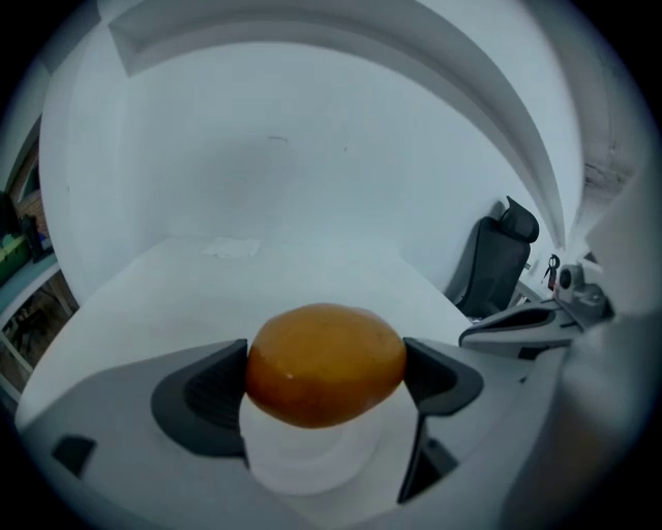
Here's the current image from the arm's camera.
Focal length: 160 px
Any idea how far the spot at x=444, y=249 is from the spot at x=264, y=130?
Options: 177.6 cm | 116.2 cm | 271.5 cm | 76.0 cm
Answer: 76.0 cm
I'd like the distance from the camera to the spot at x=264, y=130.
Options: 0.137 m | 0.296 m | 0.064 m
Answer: 0.296 m
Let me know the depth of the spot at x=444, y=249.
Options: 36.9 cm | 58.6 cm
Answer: 58.6 cm
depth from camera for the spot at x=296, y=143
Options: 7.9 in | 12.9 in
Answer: 12.9 in
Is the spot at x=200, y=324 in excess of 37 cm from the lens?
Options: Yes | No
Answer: No
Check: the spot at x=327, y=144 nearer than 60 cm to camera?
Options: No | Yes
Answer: Yes
